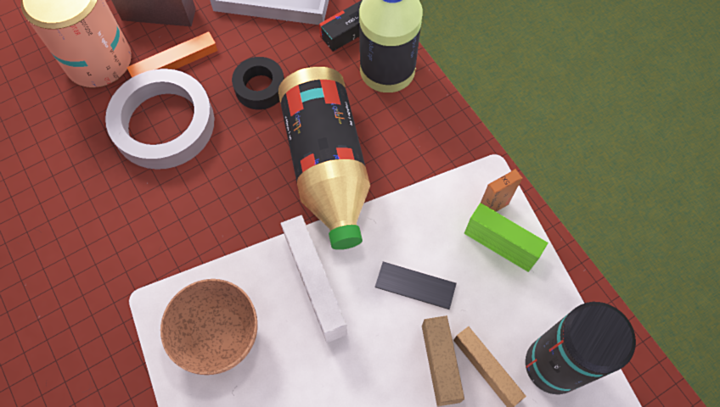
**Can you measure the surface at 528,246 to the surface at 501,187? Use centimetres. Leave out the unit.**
6

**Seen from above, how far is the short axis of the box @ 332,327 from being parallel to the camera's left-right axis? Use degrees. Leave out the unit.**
22

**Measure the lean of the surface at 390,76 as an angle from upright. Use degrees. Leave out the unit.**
0

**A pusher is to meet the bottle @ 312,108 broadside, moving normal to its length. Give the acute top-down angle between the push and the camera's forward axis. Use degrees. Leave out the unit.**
77

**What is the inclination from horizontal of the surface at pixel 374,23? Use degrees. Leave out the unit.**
58

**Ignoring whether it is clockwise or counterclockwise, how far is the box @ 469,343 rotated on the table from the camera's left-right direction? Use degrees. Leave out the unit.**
53

